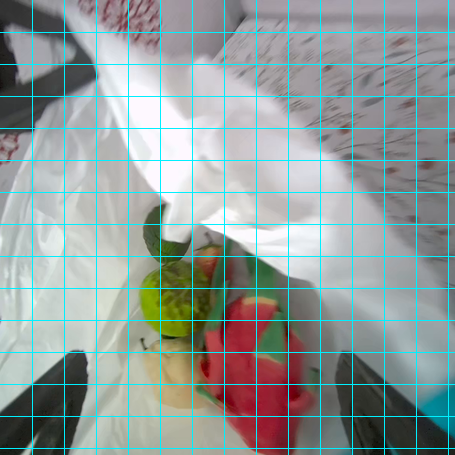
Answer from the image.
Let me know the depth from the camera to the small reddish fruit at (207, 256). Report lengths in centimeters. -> The small reddish fruit at (207, 256) is at a depth of 32.4 centimetres.
